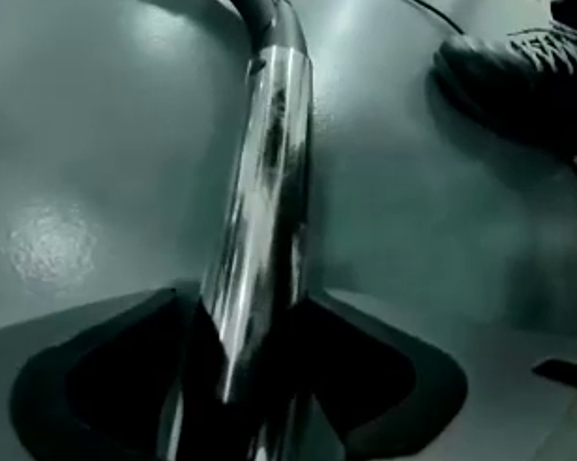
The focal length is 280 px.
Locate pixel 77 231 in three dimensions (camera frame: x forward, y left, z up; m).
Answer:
(0.107, 0.093, -0.005)

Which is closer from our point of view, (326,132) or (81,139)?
(81,139)

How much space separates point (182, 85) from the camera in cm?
14.5

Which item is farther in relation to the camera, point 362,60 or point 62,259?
point 362,60

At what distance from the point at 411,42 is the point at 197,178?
0.826 ft

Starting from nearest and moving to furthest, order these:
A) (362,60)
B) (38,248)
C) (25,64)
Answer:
(38,248) → (25,64) → (362,60)

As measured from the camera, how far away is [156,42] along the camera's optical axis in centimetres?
15.1

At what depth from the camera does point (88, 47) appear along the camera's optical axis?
0.444 ft

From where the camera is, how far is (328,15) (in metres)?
0.215

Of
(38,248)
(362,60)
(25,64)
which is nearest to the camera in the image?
(38,248)

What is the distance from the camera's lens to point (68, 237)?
10.5cm

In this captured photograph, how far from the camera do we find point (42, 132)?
0.112m

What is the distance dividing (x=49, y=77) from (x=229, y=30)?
13.3cm

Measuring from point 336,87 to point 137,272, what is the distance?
0.550 feet

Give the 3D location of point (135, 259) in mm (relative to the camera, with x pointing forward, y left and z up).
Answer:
(113, 64, -15)

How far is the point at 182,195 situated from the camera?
12.6 cm

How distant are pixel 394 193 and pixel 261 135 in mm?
92

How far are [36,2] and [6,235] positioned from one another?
224 millimetres

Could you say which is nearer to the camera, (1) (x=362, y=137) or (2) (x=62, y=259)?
(2) (x=62, y=259)

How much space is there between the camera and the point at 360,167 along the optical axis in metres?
0.160

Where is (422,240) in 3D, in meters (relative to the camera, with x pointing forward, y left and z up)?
(0.154, -0.072, -0.008)

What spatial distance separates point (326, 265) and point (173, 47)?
0.167m

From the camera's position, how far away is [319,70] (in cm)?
18.3
